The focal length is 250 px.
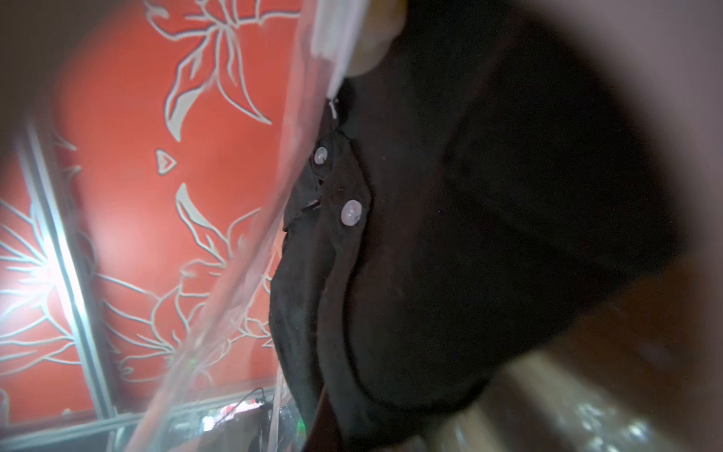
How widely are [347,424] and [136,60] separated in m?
0.58

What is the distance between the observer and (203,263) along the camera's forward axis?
1.774 feet

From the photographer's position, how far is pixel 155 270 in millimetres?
519

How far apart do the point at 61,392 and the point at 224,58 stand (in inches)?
28.04

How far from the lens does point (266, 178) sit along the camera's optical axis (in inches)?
20.66

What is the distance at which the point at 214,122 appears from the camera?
473 millimetres

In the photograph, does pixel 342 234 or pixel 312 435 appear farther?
pixel 342 234

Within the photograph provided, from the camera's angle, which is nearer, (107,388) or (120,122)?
(120,122)

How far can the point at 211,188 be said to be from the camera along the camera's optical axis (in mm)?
504

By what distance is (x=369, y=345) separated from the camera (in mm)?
74

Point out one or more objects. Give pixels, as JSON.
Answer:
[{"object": "dark folded button-up shirt", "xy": [429, 234]}]

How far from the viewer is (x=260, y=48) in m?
0.46

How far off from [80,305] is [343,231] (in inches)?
25.81

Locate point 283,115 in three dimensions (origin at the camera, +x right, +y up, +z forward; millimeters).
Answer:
(-141, 198, 501)

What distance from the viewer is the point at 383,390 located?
0.07m

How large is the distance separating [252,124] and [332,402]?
0.51 metres

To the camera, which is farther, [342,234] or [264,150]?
[264,150]

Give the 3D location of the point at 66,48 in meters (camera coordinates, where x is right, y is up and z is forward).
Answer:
(-0.448, 0.252, 0.391)
